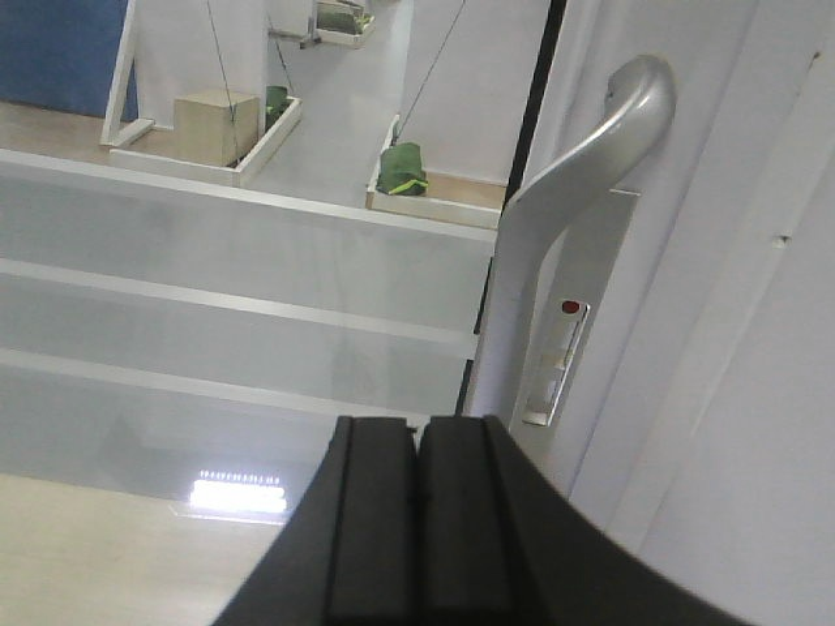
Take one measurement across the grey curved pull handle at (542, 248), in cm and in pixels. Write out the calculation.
True size ~ 17.2 cm
Edges: (471, 381), (647, 56)
Size in pixels = sqrt((647 - 471)**2 + (381 - 56)**2) = 370 px
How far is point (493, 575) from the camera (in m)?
0.07
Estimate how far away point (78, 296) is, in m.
0.37
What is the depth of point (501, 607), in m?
0.07
